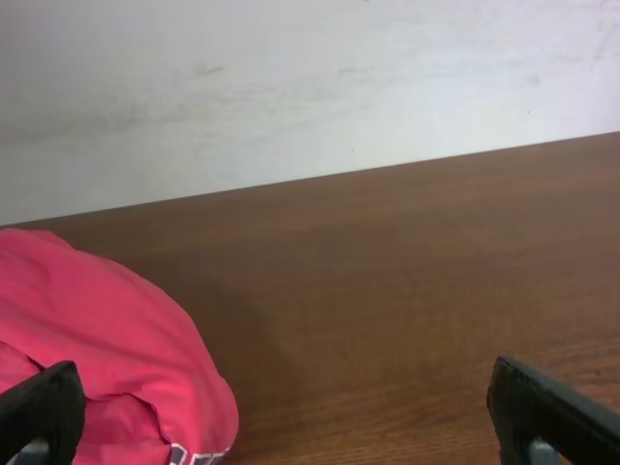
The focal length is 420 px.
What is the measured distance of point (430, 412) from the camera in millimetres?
273

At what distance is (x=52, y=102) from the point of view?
0.53 meters

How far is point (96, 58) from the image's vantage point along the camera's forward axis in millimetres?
515

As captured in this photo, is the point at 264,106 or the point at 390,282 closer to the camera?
the point at 390,282

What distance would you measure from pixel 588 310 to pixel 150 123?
0.53 meters

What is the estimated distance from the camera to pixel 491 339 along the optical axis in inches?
12.64

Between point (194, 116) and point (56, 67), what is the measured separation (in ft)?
0.59

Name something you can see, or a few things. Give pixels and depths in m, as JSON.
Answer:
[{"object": "pale wall", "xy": [262, 78], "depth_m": 0.553}]

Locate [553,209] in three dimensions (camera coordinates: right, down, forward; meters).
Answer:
(0.268, -0.025, 0.473)

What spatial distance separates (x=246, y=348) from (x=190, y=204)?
0.984ft

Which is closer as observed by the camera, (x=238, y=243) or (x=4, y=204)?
(x=238, y=243)

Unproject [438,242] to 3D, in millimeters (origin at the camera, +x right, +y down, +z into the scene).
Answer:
(132, 10, 439)

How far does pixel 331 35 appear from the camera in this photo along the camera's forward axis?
0.54 metres

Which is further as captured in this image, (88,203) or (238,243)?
(88,203)

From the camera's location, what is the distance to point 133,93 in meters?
0.54

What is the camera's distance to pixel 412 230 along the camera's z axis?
464 mm

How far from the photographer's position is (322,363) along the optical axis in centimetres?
31.5

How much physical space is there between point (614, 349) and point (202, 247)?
0.39 meters
